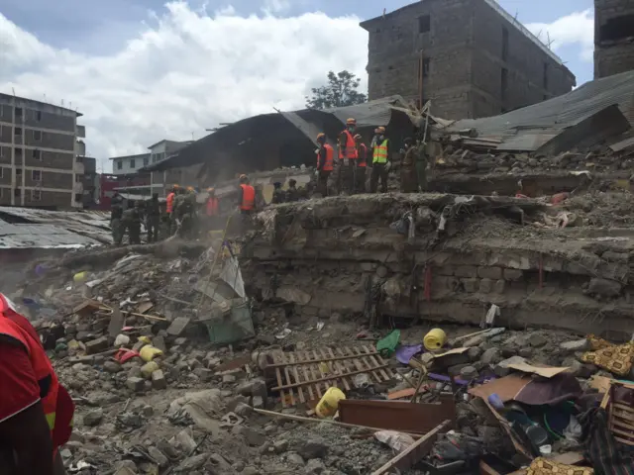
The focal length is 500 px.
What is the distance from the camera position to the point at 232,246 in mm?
9852

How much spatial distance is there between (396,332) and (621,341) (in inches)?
111

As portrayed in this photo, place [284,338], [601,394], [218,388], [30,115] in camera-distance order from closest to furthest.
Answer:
[601,394], [218,388], [284,338], [30,115]

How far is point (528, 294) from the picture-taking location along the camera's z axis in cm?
648

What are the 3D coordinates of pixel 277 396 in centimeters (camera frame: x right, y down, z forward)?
(-51, 205, 644)

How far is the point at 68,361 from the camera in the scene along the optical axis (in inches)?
303

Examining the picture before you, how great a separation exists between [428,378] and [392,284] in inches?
76.7

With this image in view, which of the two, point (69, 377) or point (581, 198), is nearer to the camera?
point (69, 377)

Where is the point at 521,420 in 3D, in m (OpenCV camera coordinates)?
(1.83, 1.64, 4.47)

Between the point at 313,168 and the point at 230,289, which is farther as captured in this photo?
the point at 313,168

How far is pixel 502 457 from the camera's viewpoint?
423 cm

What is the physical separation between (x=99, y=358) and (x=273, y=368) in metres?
2.97

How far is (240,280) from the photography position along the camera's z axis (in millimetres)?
8883

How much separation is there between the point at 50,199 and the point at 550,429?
152 ft

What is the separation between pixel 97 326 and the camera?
9.01m

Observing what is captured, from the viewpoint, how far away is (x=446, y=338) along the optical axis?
666cm

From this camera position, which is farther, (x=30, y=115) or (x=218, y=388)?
(x=30, y=115)

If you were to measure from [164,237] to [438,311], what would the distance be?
34.4 feet

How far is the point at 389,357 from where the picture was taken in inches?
271

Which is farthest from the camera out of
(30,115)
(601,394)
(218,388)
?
(30,115)

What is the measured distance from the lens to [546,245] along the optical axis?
20.9 feet

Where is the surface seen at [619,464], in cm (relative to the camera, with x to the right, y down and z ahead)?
(230, 173, 379)

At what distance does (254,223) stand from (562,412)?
22.3ft
